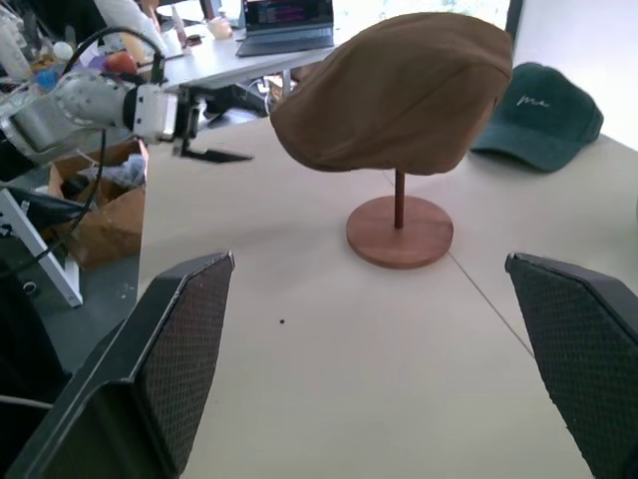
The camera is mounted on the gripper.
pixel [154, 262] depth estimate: 0.525 m.
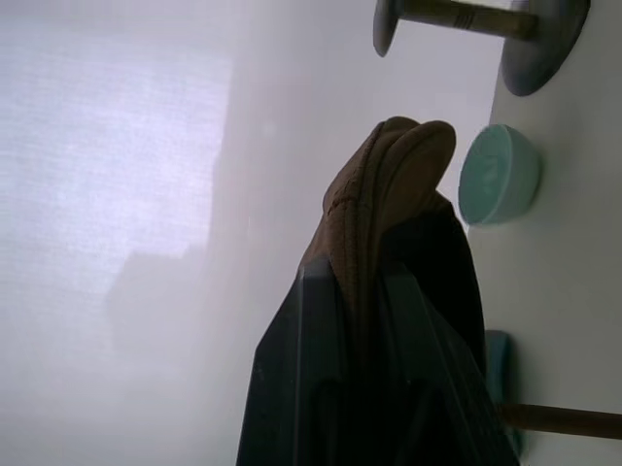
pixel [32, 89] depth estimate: 0.577 m.
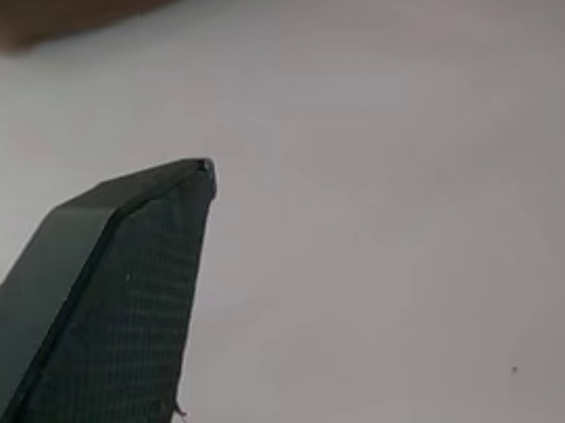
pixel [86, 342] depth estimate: 0.072 m.
